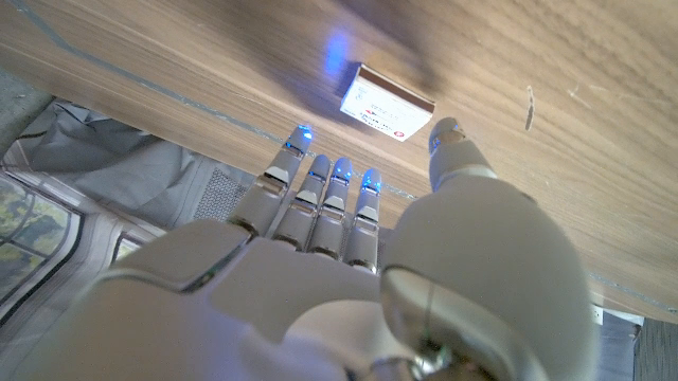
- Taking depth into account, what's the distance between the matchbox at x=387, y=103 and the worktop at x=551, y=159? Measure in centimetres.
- The distance is about 12.8 cm.
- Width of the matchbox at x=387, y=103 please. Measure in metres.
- roughly 0.033 m
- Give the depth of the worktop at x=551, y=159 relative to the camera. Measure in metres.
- 0.171 m or so.
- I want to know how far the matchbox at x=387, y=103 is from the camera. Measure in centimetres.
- 14.9 cm or so.
